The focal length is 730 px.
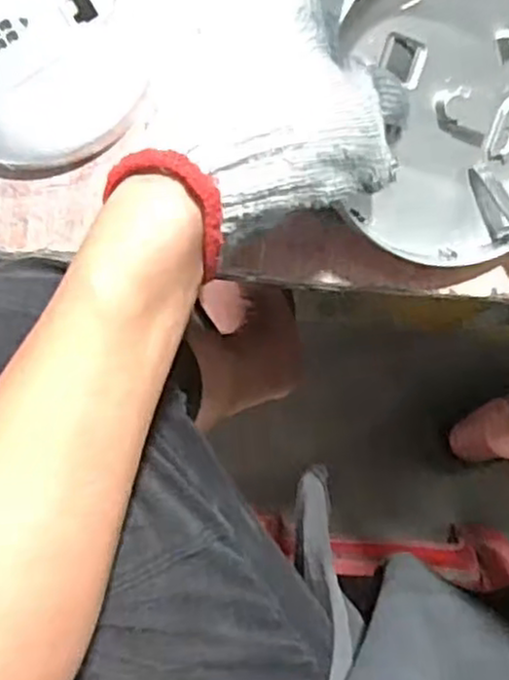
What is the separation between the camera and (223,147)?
0.252 m

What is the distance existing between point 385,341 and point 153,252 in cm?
80.3

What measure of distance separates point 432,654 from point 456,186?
26.8cm

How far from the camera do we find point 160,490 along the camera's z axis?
1.074ft

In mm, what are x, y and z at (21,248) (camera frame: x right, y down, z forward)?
(-121, -47, 377)

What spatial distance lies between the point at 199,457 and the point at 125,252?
138 mm

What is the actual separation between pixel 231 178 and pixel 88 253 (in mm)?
58

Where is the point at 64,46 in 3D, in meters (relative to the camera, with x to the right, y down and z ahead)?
(-0.095, -0.147, 0.360)

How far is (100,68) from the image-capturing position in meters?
0.358

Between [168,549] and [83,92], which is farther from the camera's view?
[83,92]

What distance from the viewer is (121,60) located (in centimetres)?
35.7

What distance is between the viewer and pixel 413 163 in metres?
0.332

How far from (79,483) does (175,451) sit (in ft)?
0.290

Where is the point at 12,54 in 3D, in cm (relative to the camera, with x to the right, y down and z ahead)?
(-12.2, -14.4, 36.1)

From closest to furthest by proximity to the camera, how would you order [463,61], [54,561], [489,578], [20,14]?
[54,561] → [463,61] → [20,14] → [489,578]

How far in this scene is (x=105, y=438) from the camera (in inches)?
10.27

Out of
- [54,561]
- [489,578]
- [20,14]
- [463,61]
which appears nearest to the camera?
[54,561]

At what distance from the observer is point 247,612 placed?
36.2 cm

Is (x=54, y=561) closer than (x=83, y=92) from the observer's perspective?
Yes

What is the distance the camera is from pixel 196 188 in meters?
0.247

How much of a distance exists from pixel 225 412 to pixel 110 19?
0.864 feet

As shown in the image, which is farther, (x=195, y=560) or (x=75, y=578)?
(x=195, y=560)

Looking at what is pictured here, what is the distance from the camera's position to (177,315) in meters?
0.274
